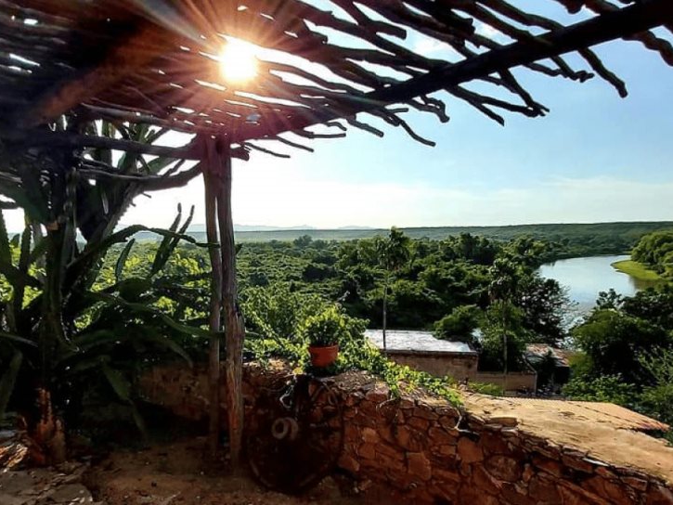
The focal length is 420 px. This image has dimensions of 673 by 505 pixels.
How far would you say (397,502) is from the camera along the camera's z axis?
240 cm

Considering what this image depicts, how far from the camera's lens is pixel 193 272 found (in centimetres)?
335

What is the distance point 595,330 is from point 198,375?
20.3 metres

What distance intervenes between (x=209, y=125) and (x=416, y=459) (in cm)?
214

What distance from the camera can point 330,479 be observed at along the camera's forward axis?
2540 millimetres

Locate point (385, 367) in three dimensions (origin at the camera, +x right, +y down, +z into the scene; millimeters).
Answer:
(317, 758, 2823)

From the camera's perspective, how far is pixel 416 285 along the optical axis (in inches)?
1204

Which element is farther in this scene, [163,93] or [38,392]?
[38,392]

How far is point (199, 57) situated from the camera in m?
1.30

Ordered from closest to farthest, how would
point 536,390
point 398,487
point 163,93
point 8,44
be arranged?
point 8,44 < point 163,93 < point 398,487 < point 536,390

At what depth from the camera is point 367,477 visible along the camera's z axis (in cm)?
255

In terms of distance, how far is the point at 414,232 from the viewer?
6521cm

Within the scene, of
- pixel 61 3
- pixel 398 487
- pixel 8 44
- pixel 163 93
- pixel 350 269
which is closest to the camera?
pixel 61 3

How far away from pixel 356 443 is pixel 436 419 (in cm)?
53

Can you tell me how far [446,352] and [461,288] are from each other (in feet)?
57.7

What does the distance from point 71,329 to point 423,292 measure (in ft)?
94.4

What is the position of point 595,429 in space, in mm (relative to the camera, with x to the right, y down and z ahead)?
(1360, 935, 2336)

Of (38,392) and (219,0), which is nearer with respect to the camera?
(219,0)

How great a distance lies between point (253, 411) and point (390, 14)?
239 centimetres

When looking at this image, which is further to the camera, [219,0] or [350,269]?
[350,269]

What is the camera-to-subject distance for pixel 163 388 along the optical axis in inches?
124

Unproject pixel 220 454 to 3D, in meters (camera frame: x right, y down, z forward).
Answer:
(-0.72, 1.25, 2.58)

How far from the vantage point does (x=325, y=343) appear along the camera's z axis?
9.09ft
